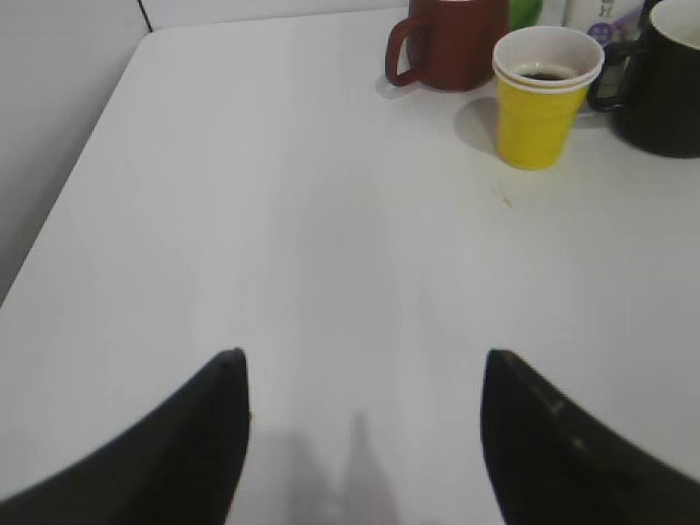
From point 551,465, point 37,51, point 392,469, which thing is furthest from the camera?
point 37,51

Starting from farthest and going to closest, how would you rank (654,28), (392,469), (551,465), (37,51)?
(37,51) > (654,28) > (392,469) > (551,465)

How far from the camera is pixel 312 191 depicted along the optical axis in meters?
0.42

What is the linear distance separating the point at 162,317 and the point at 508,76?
28.0 cm

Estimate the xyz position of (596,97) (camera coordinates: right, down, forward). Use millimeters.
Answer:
(186, -110, 409)

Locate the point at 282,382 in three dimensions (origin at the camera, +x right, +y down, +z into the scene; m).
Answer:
(-0.039, 0.079, 0.311)

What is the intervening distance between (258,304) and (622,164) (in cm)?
28.5

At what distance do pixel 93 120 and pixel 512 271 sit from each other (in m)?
0.45

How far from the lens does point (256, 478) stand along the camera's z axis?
0.909 ft

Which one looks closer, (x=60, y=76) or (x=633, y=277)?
(x=633, y=277)

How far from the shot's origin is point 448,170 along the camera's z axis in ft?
1.37

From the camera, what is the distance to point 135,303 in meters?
0.36

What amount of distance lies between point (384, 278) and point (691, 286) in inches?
7.23

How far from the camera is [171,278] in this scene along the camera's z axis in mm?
373

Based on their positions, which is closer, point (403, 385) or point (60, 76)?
point (403, 385)

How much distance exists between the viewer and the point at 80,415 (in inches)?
12.30

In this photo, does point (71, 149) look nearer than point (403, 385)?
No

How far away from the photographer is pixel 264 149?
46.0cm

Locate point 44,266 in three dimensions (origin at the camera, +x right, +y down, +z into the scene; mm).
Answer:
(-222, 16, 395)

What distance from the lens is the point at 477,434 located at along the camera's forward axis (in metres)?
0.28

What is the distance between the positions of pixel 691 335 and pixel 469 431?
138 millimetres

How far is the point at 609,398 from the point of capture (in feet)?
0.93

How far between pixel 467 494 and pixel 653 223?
221 mm
